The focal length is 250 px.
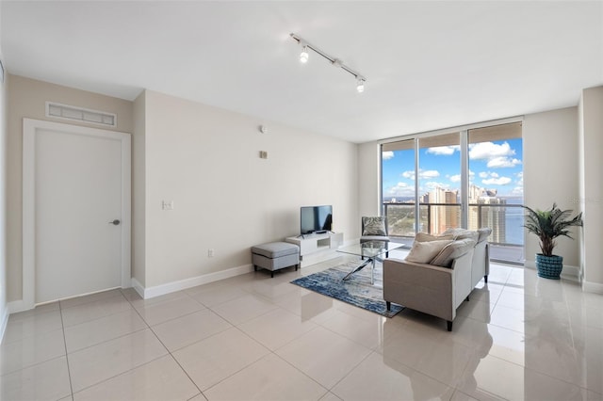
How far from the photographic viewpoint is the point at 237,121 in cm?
423

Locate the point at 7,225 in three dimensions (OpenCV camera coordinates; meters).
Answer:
(-3.28, 0.28, 2.83)

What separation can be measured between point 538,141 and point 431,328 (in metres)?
4.03

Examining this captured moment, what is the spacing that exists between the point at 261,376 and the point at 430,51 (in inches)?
125

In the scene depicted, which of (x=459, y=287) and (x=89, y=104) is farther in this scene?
(x=89, y=104)

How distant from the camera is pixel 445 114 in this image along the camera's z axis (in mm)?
4355

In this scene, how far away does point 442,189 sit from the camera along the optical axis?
18.3 ft

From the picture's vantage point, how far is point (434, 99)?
3660 millimetres

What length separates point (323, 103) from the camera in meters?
3.81

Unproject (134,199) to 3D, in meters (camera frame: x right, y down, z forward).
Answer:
(-2.40, -0.02, 3.65)

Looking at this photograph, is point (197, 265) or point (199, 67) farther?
point (197, 265)

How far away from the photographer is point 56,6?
73.2 inches

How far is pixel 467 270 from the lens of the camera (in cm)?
289

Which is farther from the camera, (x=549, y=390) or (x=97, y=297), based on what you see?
(x=97, y=297)

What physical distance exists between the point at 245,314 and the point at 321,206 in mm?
2925

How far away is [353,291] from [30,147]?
4328 millimetres

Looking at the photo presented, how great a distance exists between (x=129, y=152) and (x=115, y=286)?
1.92m

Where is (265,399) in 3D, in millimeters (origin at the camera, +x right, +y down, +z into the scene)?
(-235, 1292, 1647)

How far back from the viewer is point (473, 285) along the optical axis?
3141mm

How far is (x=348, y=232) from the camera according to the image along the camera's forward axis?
651 cm

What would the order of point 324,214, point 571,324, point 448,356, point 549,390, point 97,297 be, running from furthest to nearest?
1. point 324,214
2. point 97,297
3. point 571,324
4. point 448,356
5. point 549,390

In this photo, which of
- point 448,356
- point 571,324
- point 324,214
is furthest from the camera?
point 324,214

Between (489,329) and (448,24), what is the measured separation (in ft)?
9.19
